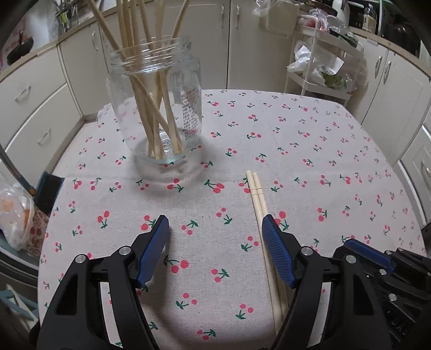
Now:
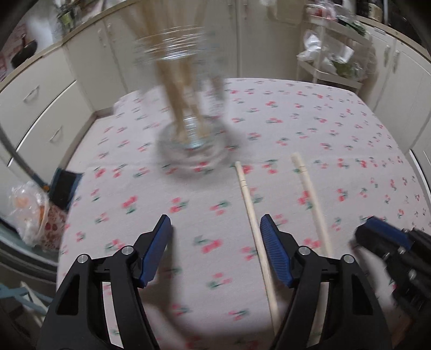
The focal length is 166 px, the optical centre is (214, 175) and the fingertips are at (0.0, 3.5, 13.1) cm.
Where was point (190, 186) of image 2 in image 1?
[162, 203]
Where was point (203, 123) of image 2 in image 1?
[178, 138]
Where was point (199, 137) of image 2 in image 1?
[175, 152]
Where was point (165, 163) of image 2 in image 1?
[139, 178]
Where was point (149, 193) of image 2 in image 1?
[122, 208]
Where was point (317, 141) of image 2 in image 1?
[299, 157]
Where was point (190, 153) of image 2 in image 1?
[164, 169]
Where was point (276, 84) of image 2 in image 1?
[260, 96]
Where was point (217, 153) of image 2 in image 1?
[191, 170]
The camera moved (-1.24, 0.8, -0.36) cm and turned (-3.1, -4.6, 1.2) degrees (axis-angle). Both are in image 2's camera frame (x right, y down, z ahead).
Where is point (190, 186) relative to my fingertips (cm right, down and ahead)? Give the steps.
In image 1: (162, 203)
Lens distortion: too large to triangulate
Estimated depth ≈ 14.5 cm
Right of the camera = (x − centre x) × depth / focal length = (190 − 214) × 14.5 / 166 = -2.1 cm
Down from the camera = (y − centre y) × depth / focal length = (186 − 175) × 14.5 / 166 = 1.0 cm
From the fingertips = (right, down, depth) − fingertips = (-2.1, 1.0, 14.5) − (0.0, 3.5, 13.1) = (-2.1, -2.5, 1.4) cm
Would closing now pinch that exact spot? no
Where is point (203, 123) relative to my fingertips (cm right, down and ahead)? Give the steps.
In image 1: (178, 138)
Lens distortion: too large to triangulate
Estimated depth ≈ 15.5 cm
Right of the camera = (x − centre x) × depth / focal length = (203 − 214) × 15.5 / 166 = -1.0 cm
Down from the camera = (y − centre y) × depth / focal length = (123 − 175) × 15.5 / 166 = -4.9 cm
From the fingertips = (right, down, depth) − fingertips = (-1.0, -4.9, 15.5) − (0.0, 3.5, 13.1) = (-1.0, -8.4, 2.4) cm
Would closing now pinch that exact spot? no
